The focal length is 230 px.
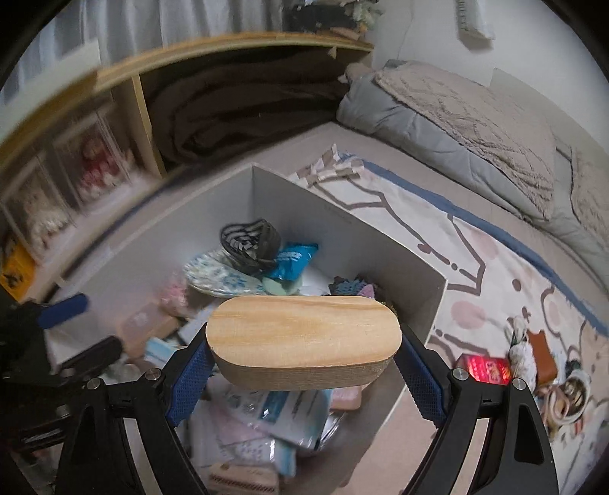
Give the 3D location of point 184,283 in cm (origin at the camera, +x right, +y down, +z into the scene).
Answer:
(-13.1, 2.2, 22.7)

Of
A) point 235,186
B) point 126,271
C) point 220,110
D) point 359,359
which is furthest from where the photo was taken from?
point 220,110

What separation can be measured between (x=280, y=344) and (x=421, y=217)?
39.1 cm

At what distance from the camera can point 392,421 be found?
19.9 centimetres

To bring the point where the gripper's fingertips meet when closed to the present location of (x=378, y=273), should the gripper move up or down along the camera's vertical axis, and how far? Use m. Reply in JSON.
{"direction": "up", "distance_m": 0.023}

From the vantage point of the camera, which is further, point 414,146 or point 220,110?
point 414,146

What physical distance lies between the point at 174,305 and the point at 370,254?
0.21 metres

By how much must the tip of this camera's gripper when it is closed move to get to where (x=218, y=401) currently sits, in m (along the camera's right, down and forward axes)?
(-0.074, 0.079, 0.030)

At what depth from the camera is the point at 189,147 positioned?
0.36 m

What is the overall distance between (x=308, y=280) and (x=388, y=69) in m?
0.76

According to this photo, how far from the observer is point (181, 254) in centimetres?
25.4

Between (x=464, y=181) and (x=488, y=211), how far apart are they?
116 mm

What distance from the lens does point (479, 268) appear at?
32.7 cm

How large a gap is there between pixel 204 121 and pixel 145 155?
190mm

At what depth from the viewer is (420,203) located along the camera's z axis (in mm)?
402

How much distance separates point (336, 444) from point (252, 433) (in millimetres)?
72

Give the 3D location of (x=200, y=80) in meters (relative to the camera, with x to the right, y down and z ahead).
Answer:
(-0.199, -0.339, 0.307)

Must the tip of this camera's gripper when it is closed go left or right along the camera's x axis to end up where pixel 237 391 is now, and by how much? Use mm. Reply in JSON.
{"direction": "left", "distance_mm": 57}

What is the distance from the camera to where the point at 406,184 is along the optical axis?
1.465 feet

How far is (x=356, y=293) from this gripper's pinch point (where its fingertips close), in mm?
117

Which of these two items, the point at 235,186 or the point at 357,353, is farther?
the point at 235,186

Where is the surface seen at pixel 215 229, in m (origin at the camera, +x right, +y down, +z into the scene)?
(-0.116, -0.041, 0.283)

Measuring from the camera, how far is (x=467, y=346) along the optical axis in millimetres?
251

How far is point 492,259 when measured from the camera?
1.081 ft

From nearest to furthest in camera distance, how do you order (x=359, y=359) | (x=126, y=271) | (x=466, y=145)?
1. (x=359, y=359)
2. (x=126, y=271)
3. (x=466, y=145)

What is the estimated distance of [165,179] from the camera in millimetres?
426

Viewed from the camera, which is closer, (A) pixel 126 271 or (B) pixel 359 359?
(B) pixel 359 359
